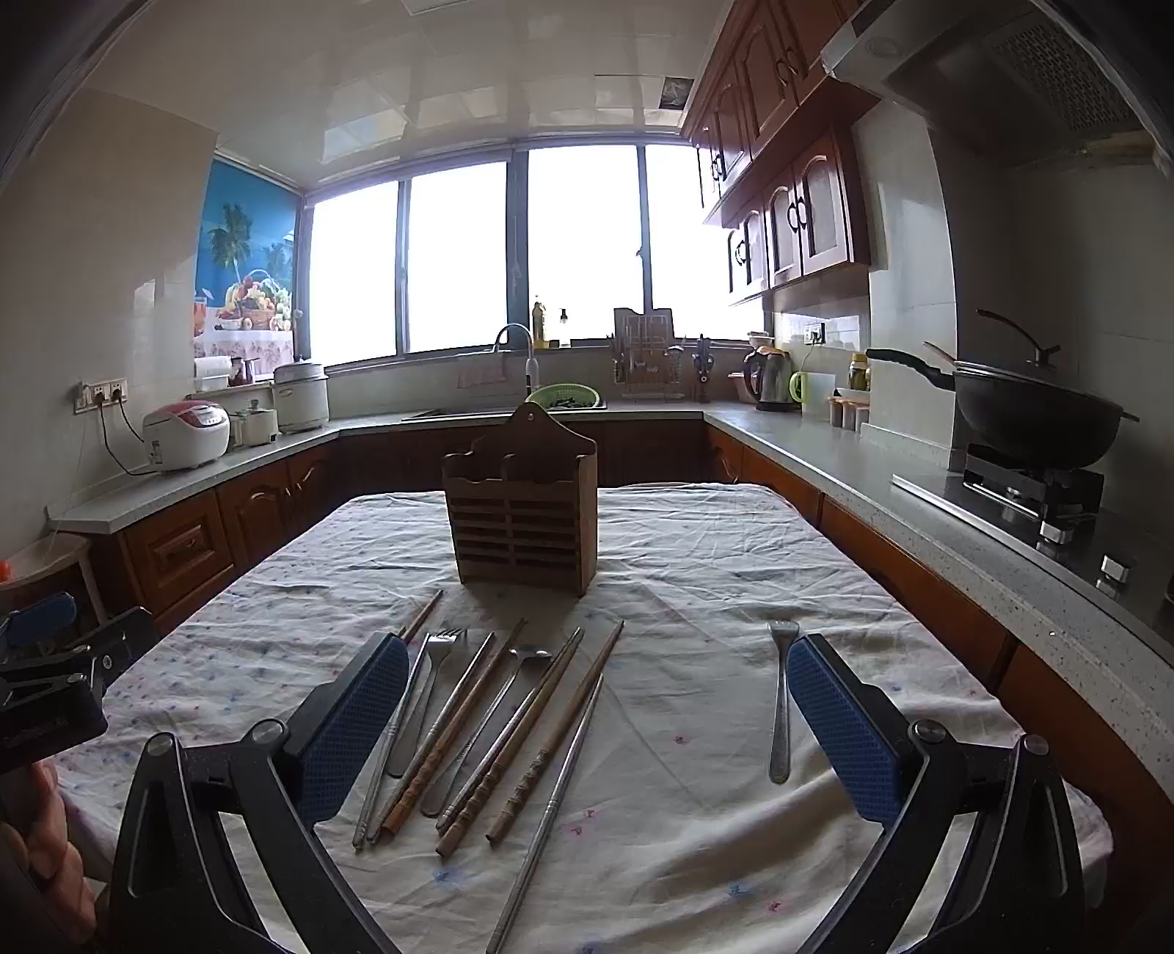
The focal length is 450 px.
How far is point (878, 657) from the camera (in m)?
0.31
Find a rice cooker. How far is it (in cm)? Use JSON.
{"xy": [299, 385], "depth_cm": 159.3}
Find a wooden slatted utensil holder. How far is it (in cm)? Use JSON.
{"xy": [523, 494], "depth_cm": 43.4}
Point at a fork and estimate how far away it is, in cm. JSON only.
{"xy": [442, 641], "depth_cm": 35.2}
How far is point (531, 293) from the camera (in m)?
2.18
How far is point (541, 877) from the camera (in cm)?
16.4
